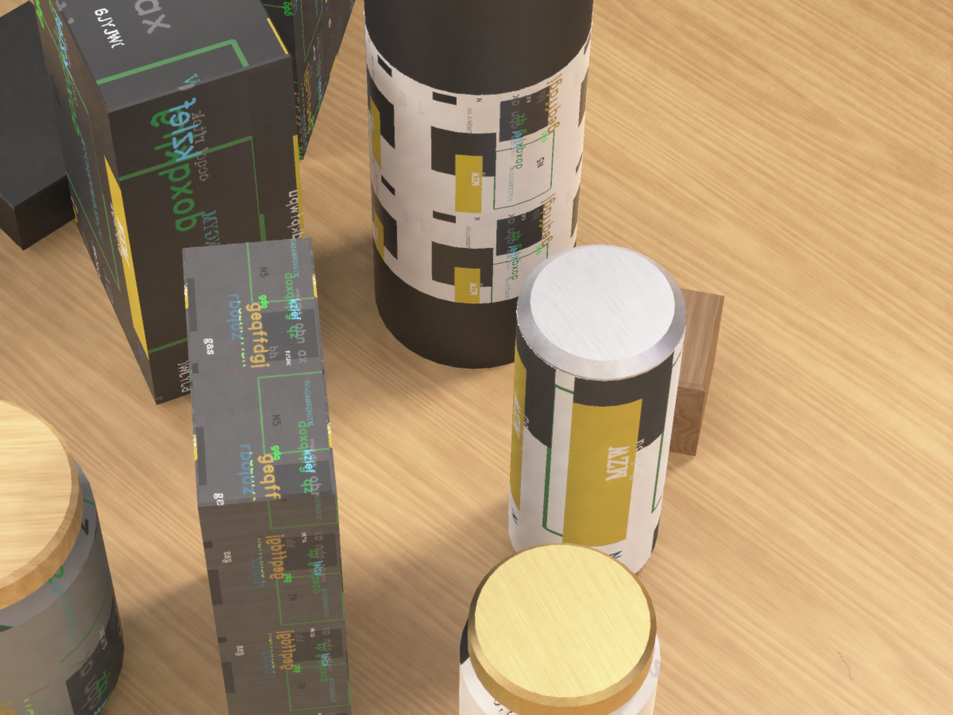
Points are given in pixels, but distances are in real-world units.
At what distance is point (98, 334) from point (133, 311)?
0.163 ft

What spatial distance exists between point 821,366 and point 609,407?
177mm

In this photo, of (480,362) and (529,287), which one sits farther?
(480,362)

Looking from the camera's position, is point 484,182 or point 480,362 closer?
point 484,182

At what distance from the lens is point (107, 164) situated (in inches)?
31.19

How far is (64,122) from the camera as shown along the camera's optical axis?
0.861m

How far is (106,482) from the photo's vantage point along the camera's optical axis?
862mm

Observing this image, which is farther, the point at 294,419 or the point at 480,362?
the point at 480,362

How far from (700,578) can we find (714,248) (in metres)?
0.150

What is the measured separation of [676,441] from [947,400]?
0.106 metres

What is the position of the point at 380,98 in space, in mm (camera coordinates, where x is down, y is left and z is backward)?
(-87, 32, -801)

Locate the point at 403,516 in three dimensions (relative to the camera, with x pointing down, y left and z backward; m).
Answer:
(0.057, 0.026, -0.855)

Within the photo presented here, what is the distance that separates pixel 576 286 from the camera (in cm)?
74.7

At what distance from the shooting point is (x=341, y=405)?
2.898 feet

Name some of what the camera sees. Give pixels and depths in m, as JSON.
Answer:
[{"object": "can", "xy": [594, 401], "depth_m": 0.741}]

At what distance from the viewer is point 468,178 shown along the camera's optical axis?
31.75 inches

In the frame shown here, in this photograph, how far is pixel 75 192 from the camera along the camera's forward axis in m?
0.901

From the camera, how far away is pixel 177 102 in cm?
76.3
